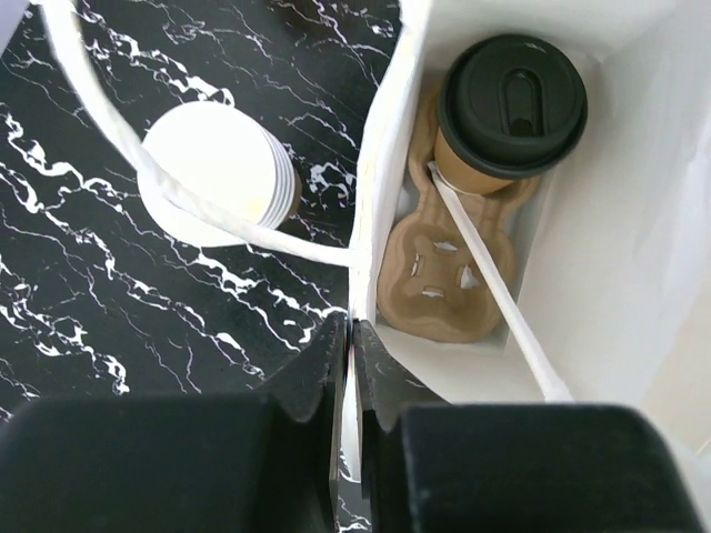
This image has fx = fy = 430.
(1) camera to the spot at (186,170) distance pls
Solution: 26.6cm
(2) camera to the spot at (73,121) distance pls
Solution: 41.4cm
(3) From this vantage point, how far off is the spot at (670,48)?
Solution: 20.3cm
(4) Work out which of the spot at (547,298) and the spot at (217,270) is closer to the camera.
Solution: the spot at (547,298)
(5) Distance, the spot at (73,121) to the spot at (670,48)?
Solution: 47.3cm
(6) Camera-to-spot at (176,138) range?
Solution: 26.4cm
